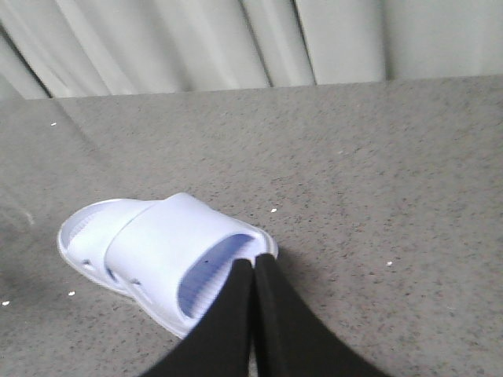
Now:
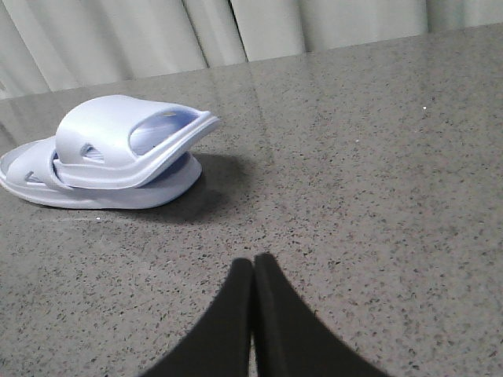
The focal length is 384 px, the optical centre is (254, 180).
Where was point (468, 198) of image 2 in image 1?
out of view
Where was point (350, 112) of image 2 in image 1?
[440, 208]
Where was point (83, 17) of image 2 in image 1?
[138, 27]
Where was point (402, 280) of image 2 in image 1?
out of view
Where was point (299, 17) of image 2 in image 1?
[381, 39]
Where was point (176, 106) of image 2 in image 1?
[230, 229]
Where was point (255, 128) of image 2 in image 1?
[321, 208]
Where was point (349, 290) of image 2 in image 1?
out of view
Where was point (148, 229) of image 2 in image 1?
hidden
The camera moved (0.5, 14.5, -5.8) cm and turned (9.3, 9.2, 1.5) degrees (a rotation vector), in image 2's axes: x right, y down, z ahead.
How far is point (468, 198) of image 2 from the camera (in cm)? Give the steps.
In image 1: out of view, so can't triangulate
Depth by eye ≈ 26.1 cm
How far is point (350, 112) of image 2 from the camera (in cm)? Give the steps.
In image 1: (440, 208)
Lens distortion: small
Without the rotation = (440, 208) rotated by (-9.3, -9.2, -1.5) degrees = (373, 264)
Disparity in y = 264 - 112 = 152 px
Pixels from centre = 264 - 180 = 84 px
Depth = (focal length × move down - pixels from centre × move ahead) / disparity = (384 × 14.5 - 84 × (-5.8)) / 152 = (5568 - (-487.2)) / 152 = 6055.2 / 152 = 39.8 cm
